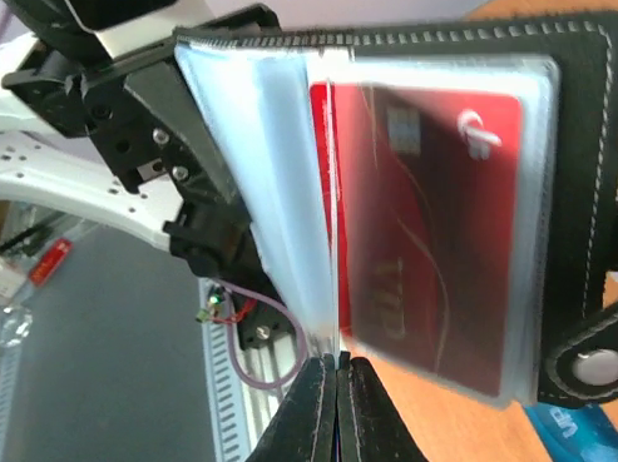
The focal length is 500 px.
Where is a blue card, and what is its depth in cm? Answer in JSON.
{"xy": [592, 456], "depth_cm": 36.9}
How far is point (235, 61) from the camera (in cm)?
14.0
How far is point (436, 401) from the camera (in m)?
0.44
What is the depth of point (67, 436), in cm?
61.8
